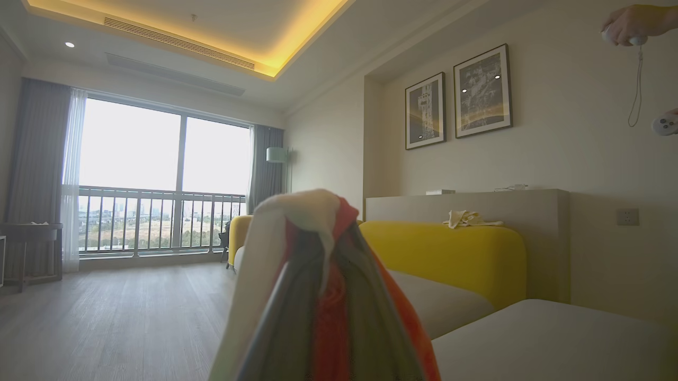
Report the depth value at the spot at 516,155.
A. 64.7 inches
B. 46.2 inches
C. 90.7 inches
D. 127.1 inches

A

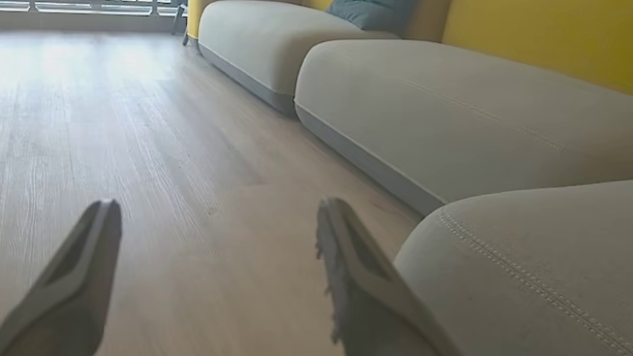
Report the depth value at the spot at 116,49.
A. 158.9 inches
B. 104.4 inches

B

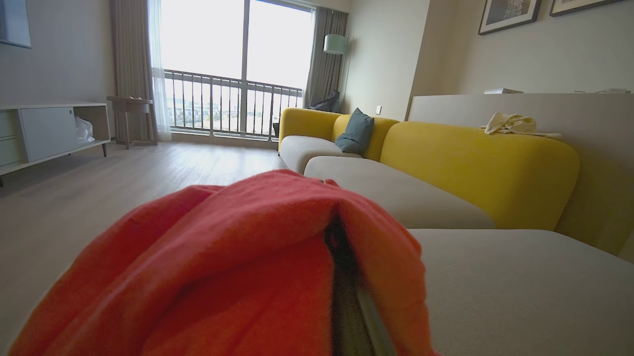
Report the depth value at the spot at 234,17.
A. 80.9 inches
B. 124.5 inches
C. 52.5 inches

B

